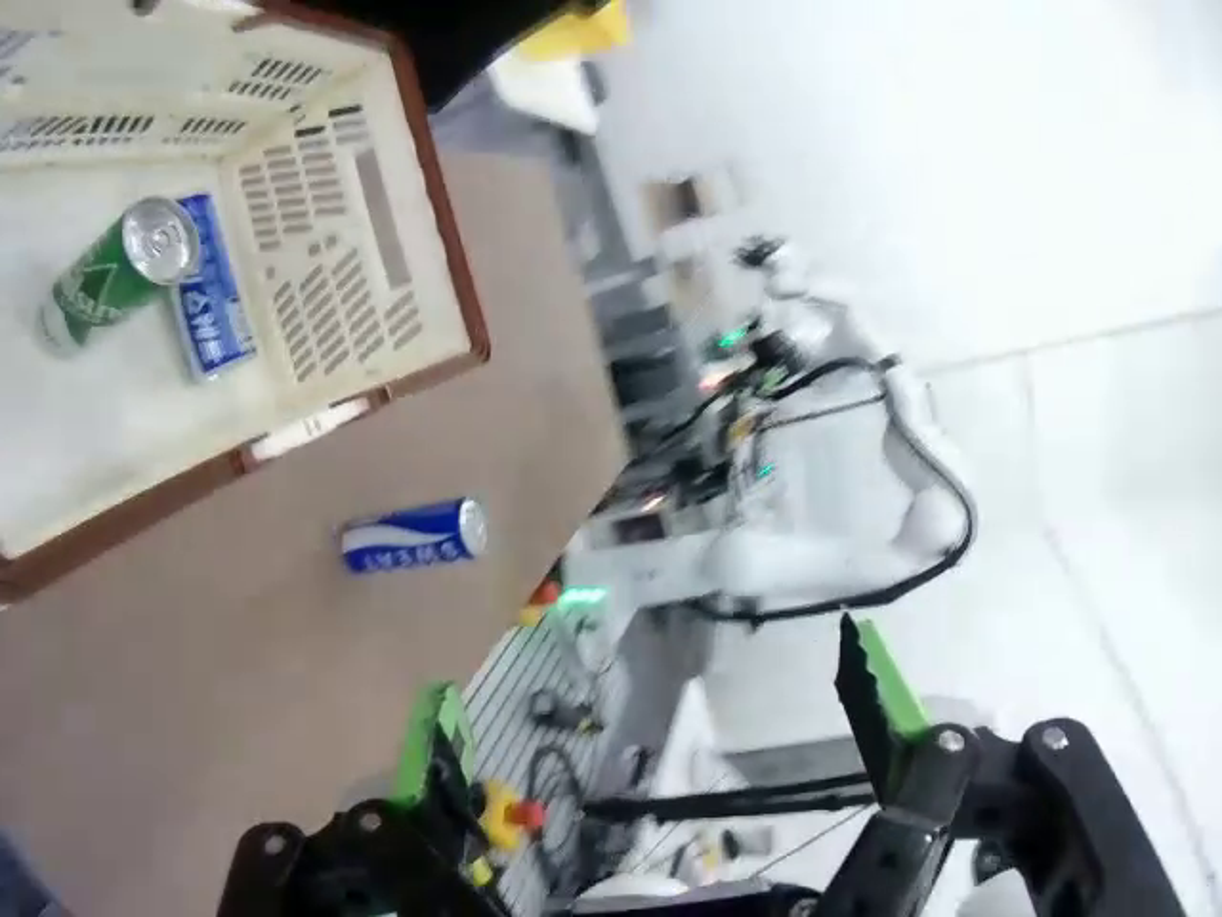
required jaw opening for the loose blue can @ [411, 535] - 49 millimetres
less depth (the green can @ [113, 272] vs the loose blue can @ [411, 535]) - The green can
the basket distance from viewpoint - 474 millimetres
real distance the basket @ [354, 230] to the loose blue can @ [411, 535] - 247 millimetres
